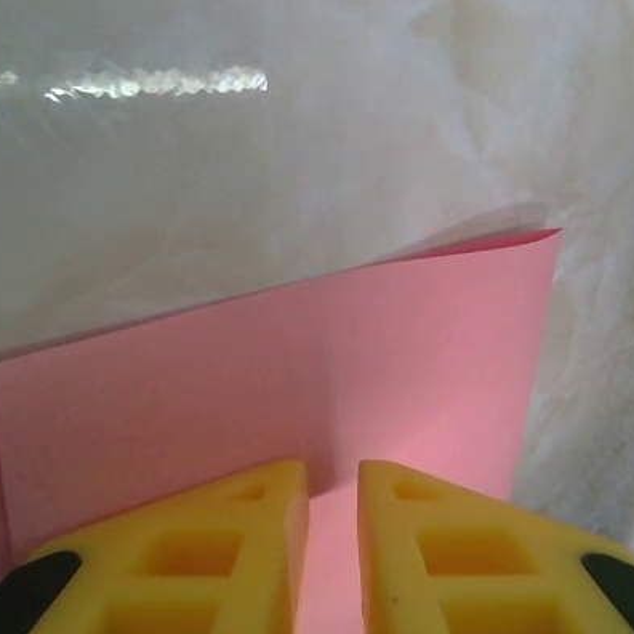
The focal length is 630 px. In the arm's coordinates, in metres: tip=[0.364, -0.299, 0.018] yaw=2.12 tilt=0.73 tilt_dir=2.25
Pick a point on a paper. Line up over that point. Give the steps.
Paper: at (401, 361)
Where the gripper would land: (322, 482)
Error right in the picture ≈ 0.015 m
Error up in the picture ≈ 0.015 m
Picture right, in the arm's axes = (cos(yaw), sin(yaw)) = (cos(2.12), sin(2.12)) = (-0.522, 0.853)
Picture up, in the arm's axes = (-sin(yaw), cos(yaw)) = (-0.853, -0.522)
Move = error right * picture right + error up * picture up = 0.015 * (-0.522, 0.853) + 0.015 * (-0.853, -0.522) = (-0.021, 0.005) m
Goal = tip + move = (0.364, -0.299) + (-0.021, 0.005) = (0.343, -0.294) m
Length of the move = sqrt((-0.021)^2 + 0.005^2) = 0.022 m
Already lined up (within 0.02 m)? 0.022 >= 0.02, so no
